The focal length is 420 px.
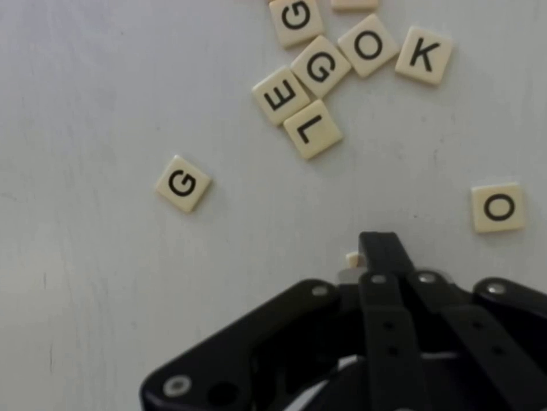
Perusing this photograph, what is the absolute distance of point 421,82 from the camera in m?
0.165

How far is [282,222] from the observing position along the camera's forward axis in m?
0.179

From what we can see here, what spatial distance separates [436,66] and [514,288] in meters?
0.090

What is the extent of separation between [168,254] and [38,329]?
0.074m

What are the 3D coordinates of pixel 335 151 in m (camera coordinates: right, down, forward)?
(0.026, -0.022, 0.173)

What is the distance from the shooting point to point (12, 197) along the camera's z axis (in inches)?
7.93

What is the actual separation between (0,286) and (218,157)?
4.75 inches

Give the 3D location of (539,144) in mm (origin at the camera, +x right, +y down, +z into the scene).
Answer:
(104, -24, 159)

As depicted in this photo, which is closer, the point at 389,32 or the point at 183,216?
the point at 389,32

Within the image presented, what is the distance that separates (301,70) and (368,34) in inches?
1.16

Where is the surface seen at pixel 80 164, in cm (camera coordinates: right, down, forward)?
(-8.4, -1.8, 19.4)

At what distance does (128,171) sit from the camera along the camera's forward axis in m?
0.190

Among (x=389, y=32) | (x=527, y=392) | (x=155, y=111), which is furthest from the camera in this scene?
(x=155, y=111)

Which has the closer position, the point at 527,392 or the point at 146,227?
the point at 527,392

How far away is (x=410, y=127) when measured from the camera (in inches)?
6.57

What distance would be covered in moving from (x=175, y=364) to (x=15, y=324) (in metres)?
0.151

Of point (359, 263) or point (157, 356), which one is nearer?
point (359, 263)

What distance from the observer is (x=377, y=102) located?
0.168 m

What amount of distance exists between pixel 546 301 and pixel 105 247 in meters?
0.171

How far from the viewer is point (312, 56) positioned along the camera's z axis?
0.553 ft

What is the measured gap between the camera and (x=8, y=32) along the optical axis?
0.196 meters

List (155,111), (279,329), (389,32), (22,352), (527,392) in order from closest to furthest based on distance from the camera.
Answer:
(527,392)
(279,329)
(389,32)
(155,111)
(22,352)

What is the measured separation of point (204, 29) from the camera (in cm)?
17.8
